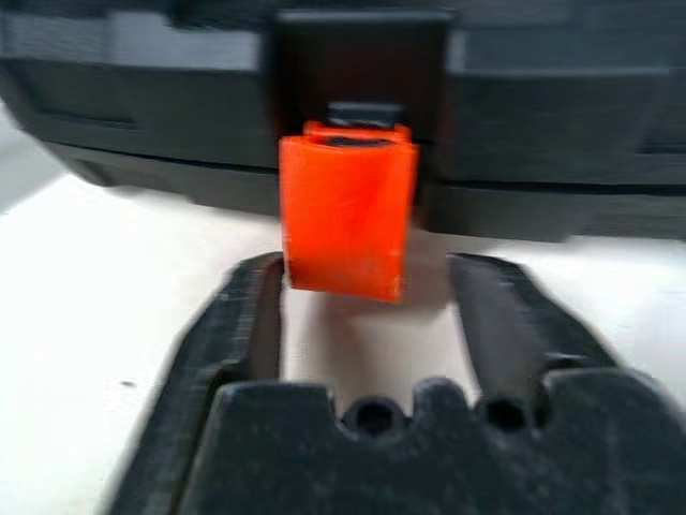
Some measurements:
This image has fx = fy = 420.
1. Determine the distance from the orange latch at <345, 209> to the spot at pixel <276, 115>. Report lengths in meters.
The distance is about 0.026 meters.
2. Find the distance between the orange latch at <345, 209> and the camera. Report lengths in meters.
Roughly 0.095 meters from the viewpoint.
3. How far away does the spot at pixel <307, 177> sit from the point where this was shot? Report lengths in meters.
The spot at pixel <307, 177> sits about 0.093 meters away.
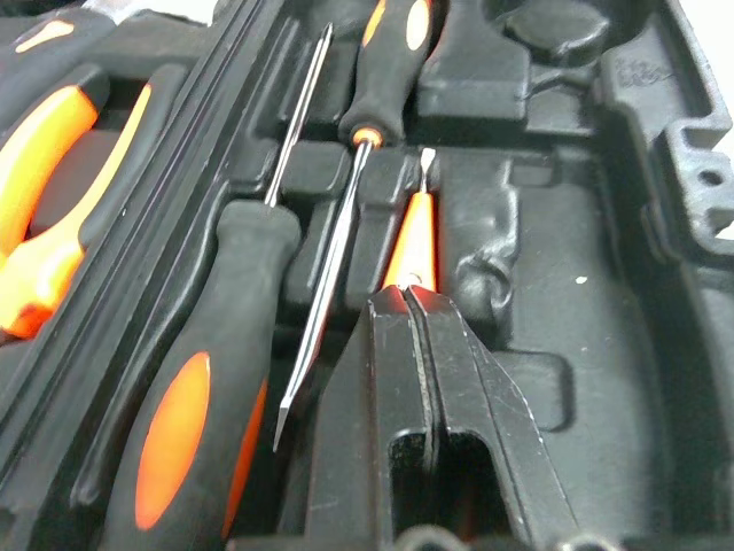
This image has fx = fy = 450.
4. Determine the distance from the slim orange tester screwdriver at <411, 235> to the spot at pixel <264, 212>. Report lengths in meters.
The distance is about 0.038 meters.
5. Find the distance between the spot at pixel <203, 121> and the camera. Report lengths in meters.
Roughly 0.139 meters from the viewpoint.
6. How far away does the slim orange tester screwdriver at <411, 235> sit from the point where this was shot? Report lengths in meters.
The slim orange tester screwdriver at <411, 235> sits about 0.117 meters away.
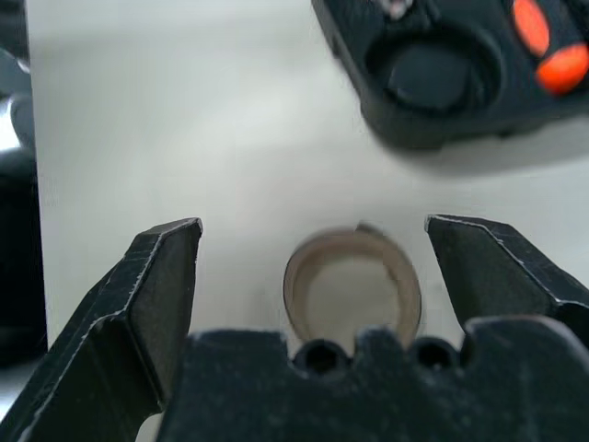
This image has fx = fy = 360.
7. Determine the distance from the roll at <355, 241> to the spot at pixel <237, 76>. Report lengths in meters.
The distance is about 0.099 meters.
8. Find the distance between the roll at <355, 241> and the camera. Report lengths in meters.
Roughly 0.142 meters from the viewpoint.
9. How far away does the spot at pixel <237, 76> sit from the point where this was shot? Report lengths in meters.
The spot at pixel <237, 76> sits about 0.176 meters away.
